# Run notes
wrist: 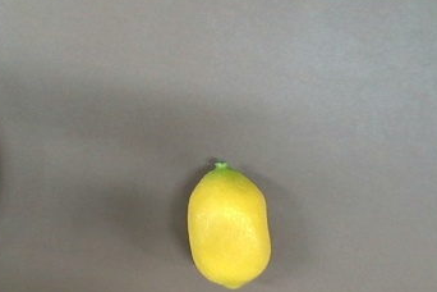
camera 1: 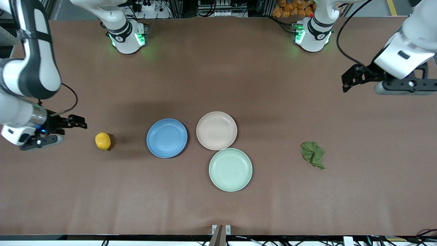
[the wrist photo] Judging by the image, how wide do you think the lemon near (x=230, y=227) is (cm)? 5.7 centimetres
